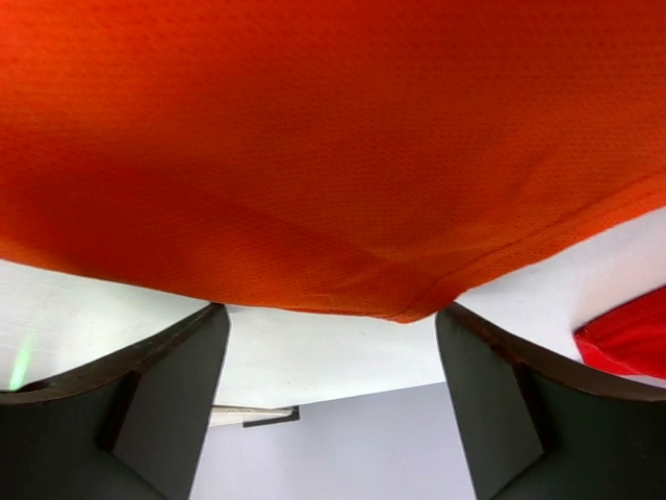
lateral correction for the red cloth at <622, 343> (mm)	138 right
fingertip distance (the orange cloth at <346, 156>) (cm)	8.0
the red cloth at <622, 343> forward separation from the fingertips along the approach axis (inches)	0.4
